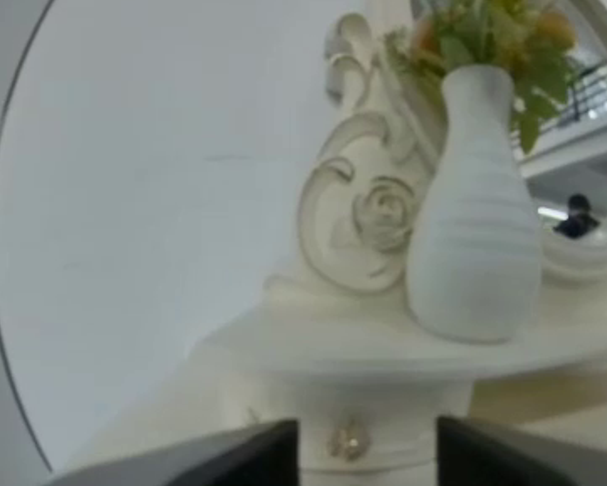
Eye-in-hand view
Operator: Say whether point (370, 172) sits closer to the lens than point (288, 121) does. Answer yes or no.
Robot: Yes.
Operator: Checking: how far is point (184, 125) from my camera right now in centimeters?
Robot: 31.9 cm.
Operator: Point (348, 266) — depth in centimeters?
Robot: 23.9 cm.
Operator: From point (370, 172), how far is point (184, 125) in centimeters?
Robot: 24.4 cm.
